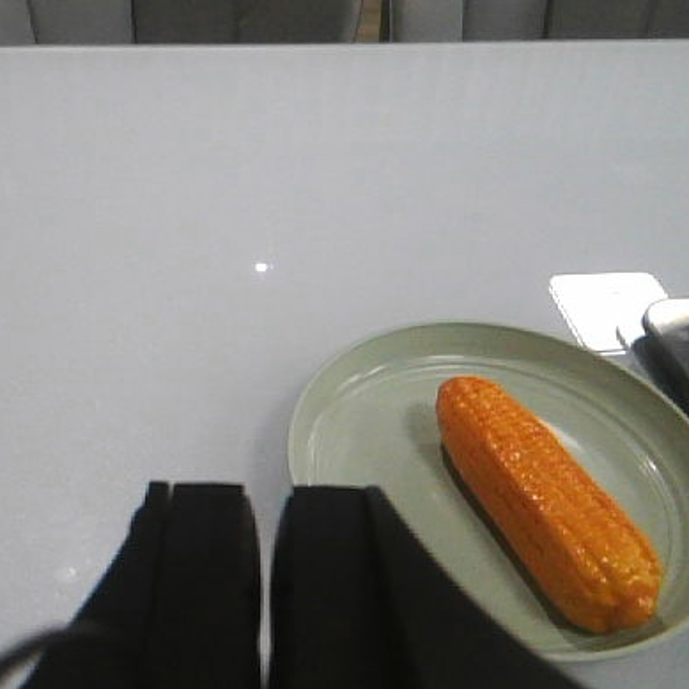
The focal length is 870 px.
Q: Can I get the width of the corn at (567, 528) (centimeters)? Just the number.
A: 4.4
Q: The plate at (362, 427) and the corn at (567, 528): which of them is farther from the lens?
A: plate
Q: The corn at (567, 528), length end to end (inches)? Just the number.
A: 5.2
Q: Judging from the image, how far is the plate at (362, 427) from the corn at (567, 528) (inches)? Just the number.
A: 4.6
